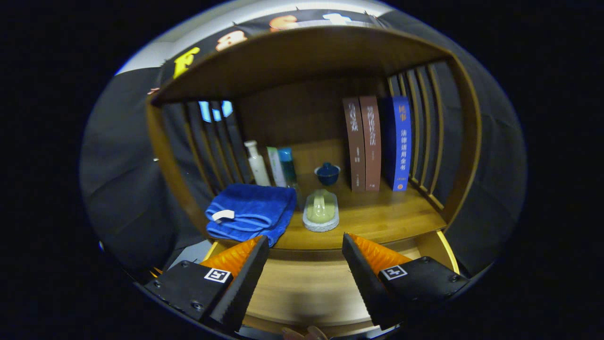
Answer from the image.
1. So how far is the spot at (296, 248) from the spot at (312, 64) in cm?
My estimate is 43.6 cm.
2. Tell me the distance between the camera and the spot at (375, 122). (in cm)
The depth is 29.5 cm.
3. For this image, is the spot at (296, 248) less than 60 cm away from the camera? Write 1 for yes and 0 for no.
1
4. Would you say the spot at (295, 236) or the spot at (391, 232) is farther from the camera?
The spot at (295, 236) is deeper.
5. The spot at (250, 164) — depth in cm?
It's 44.0 cm away.
